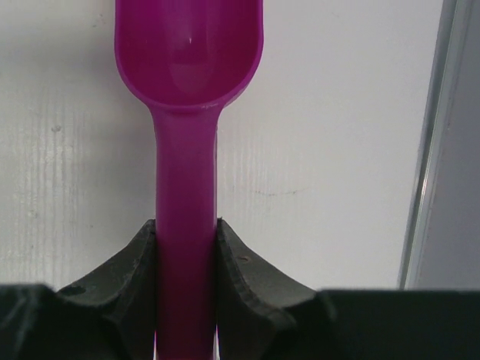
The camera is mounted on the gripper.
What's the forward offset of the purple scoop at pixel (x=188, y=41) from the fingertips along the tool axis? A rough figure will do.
0.05 m
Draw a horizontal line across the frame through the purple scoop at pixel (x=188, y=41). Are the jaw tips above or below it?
below
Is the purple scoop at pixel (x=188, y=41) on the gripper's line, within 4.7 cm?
no
